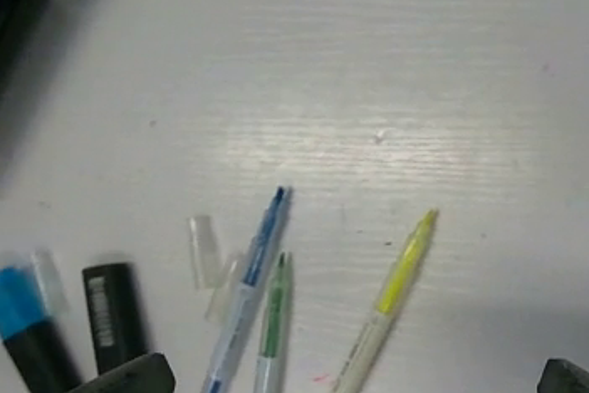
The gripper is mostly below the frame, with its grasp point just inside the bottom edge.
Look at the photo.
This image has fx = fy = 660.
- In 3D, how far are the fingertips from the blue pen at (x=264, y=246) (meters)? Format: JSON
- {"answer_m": 0.149}
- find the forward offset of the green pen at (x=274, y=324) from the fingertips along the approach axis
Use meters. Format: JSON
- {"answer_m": 0.095}
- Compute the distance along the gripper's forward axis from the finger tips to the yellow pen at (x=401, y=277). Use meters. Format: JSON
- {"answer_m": 0.094}
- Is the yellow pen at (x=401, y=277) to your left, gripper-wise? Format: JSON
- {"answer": false}
